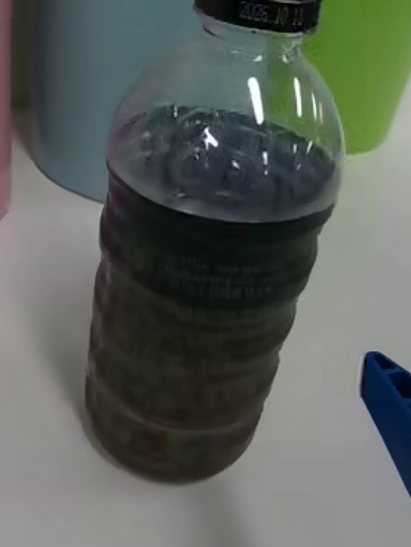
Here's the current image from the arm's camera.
> How far does the camera sit from pixel (198, 307)? Reply in plain English.
Measured from the camera, pixel (198, 307) is 16.2 cm away.
> What is the distance between the camera and pixel (224, 417)? Reply in plain English.
In this image, the depth of pixel (224, 417) is roughly 19.7 cm.
> pixel (192, 446) vs pixel (211, 349), which is further away
Reply in plain English.
Between pixel (211, 349) and pixel (192, 446), the one that lies farther from the camera is pixel (192, 446).
> closest to cam between pixel (3, 357) and pixel (215, 31)? Reply in plain English.
Of pixel (3, 357) and pixel (215, 31), nearest the camera position is pixel (215, 31).
> Is the gap between the camera and pixel (101, 298) smaller than 10 cm? (Y/N)
N
